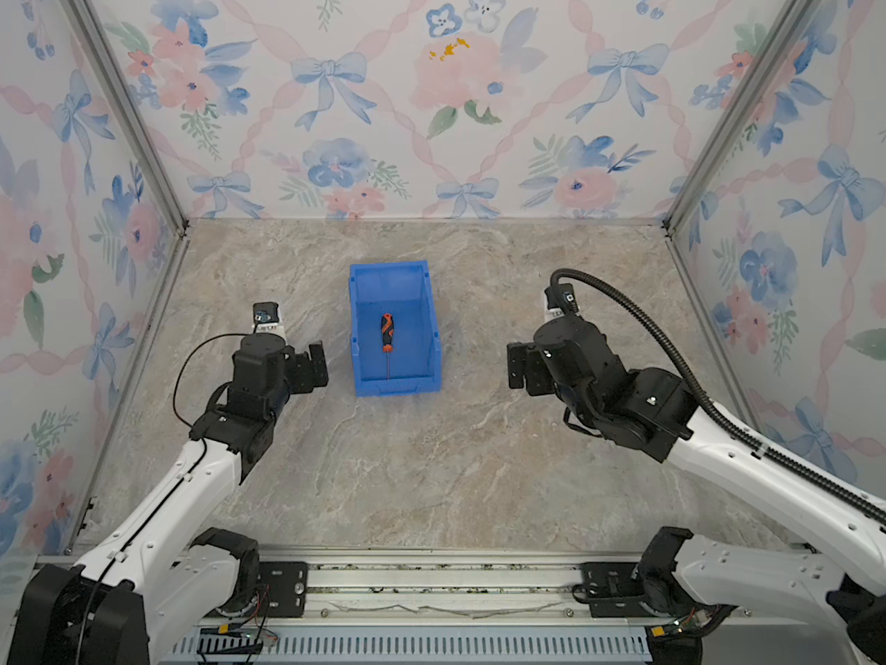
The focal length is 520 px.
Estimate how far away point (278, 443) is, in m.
0.896
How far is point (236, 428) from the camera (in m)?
0.607
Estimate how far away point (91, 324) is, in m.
0.918
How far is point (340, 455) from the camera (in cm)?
88.4
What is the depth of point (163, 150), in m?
1.103
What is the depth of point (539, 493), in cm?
84.8
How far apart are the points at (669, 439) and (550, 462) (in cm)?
41.1
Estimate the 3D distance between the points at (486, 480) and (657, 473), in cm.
28.8
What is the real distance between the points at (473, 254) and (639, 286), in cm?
35.9
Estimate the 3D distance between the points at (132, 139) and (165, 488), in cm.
77.8
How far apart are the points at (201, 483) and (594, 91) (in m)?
0.944
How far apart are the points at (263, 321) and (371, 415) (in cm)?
30.3
